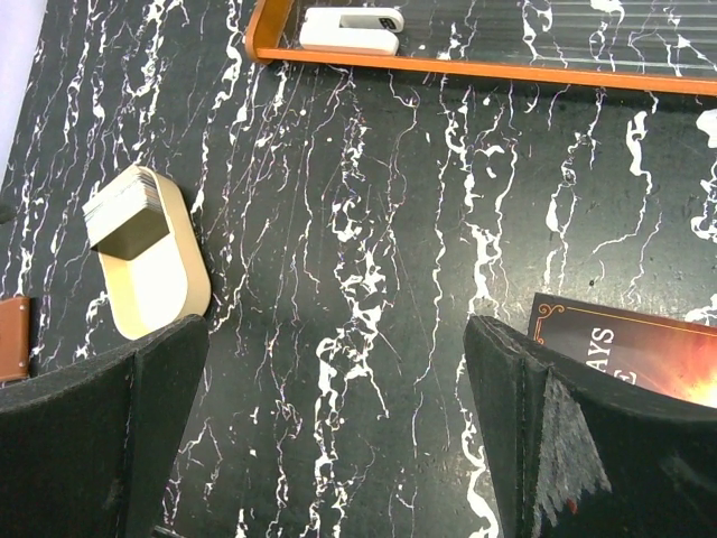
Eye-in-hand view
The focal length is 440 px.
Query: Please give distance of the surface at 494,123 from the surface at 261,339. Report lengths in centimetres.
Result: 29.6 centimetres
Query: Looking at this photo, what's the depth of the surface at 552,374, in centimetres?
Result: 9.0 centimetres
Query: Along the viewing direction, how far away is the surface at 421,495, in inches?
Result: 14.0 inches
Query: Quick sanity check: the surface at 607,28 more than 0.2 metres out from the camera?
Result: yes
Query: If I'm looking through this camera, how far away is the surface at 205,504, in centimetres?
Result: 42.8 centimetres
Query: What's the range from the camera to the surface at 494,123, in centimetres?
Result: 38.6 centimetres
